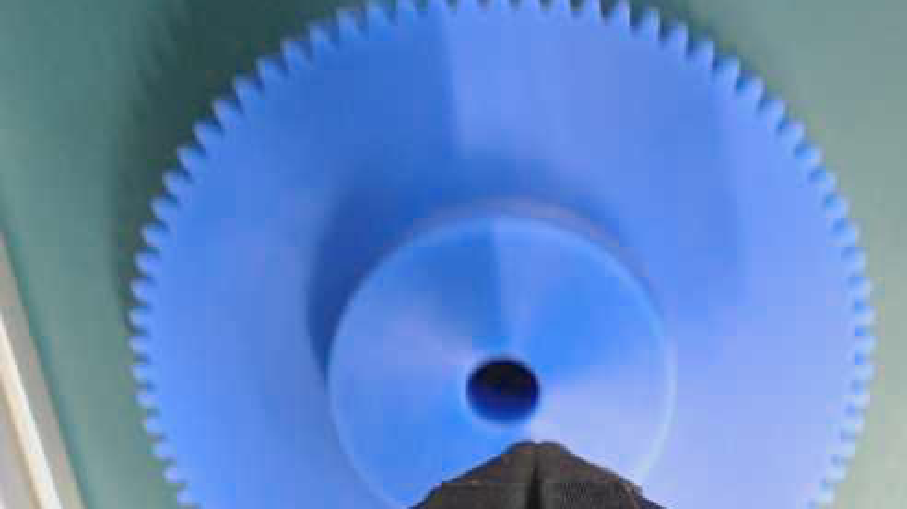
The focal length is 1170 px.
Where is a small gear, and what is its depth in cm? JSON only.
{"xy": [472, 225], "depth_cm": 18.8}
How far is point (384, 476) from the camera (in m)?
0.20
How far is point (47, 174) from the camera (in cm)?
20.3
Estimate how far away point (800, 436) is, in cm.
21.3
